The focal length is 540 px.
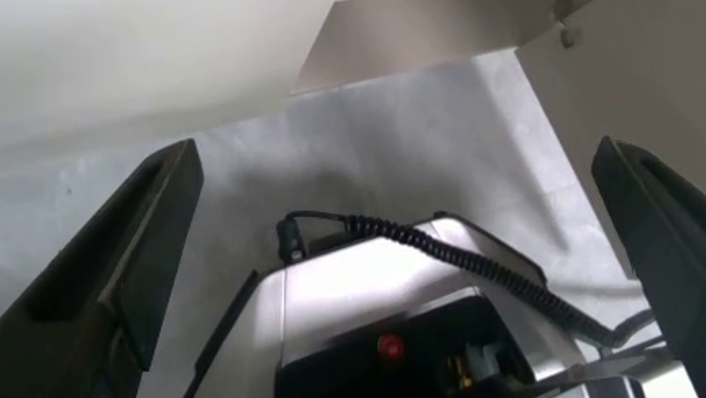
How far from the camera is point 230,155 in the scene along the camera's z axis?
0.783m

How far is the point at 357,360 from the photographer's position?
0.602 meters

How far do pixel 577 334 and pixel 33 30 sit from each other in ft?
2.185

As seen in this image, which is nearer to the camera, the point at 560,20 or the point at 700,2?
the point at 700,2

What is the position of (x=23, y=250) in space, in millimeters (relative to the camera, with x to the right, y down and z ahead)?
(-435, 68, 716)

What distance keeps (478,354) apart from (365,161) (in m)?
0.339

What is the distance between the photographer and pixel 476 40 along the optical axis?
0.749 meters

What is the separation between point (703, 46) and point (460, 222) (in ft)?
1.035

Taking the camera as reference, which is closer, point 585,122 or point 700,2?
point 700,2

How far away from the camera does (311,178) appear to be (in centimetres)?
81.8

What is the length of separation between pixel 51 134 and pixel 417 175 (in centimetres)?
52.6

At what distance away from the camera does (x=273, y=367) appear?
0.577 meters

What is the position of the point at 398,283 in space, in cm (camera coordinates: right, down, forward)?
(5.2, 9.6, 61.4)

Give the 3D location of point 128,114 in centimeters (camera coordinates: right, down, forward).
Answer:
(-22.0, -8.3, 52.8)

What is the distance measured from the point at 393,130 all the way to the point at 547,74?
24.4cm

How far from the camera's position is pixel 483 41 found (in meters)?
0.755

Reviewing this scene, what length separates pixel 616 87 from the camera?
2.198 feet

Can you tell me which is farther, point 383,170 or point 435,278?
point 383,170

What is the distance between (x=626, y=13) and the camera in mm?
607

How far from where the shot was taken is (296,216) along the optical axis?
0.625 meters

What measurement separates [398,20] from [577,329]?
467mm
